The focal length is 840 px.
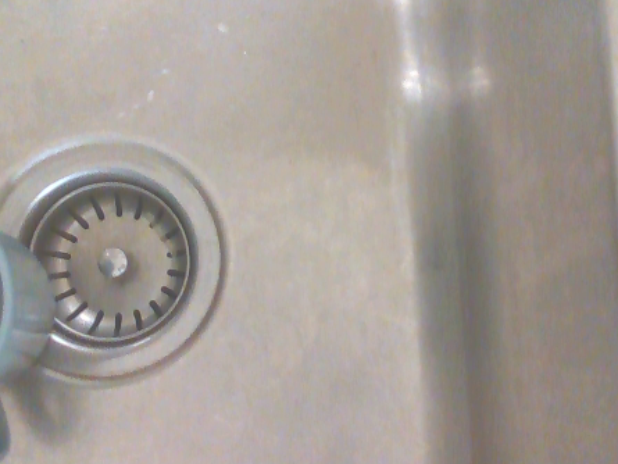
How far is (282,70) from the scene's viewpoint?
37.5cm

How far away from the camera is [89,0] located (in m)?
0.374

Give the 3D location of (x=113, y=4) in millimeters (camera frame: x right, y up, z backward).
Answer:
(-86, 100, -375)

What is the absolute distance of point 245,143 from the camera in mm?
371

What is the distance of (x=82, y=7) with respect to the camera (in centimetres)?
37.4

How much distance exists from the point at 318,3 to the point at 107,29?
94mm

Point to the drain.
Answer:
(113, 264)

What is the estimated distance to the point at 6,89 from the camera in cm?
37.1

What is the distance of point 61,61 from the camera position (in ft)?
1.220

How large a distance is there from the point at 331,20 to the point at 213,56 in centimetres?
5.5

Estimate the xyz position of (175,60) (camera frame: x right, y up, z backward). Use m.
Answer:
(-0.059, 0.076, -0.373)

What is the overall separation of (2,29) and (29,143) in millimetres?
52

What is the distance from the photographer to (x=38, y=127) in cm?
37.0

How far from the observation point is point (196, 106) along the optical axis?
0.372 m
